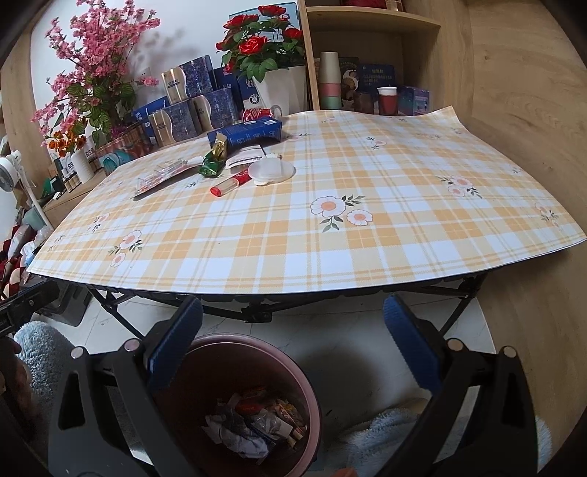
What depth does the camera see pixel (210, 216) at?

About 10.3 inches from the camera.

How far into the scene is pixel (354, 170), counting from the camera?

Pixel (354, 170) sits about 12.0 inches away.

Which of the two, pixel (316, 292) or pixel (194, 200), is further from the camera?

Pixel (194, 200).

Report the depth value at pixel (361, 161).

The camera is 12.8 inches from pixel (361, 161).

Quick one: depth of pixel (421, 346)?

Somewhere near 2.6 inches.

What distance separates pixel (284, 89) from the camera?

It's roughly 22.2 inches from the lens.

